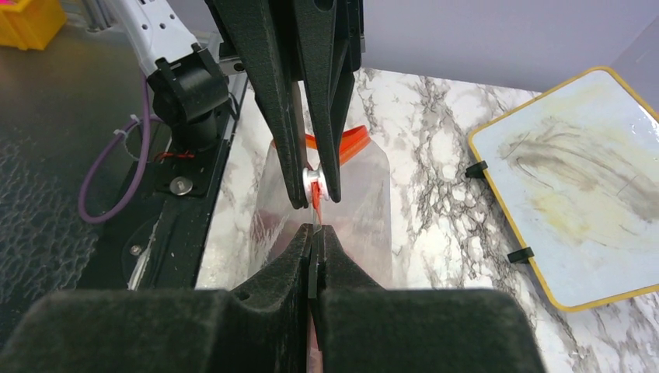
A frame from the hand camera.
(1) which is nearer, the surface at (x=469, y=155) or the surface at (x=213, y=207)
[a] the surface at (x=213, y=207) [b] the surface at (x=469, y=155)
Solution: [a] the surface at (x=213, y=207)
(2) the depth at the surface at (x=36, y=197)?
[a] 0.424 m [b] 0.105 m [c] 0.211 m
Solution: [a] 0.424 m
(3) How far is the surface at (x=614, y=225) from me, looking through this camera?
[a] 0.402 m [b] 0.268 m
Solution: [a] 0.402 m
(4) The surface at (x=126, y=151) is how far from the camera?
[a] 0.132 m [b] 0.481 m [c] 0.203 m [d] 0.312 m
Solution: [b] 0.481 m
(5) Need to know if the surface at (x=36, y=58) is further from the camera than the surface at (x=580, y=128).
[a] No [b] Yes
Solution: [b] Yes
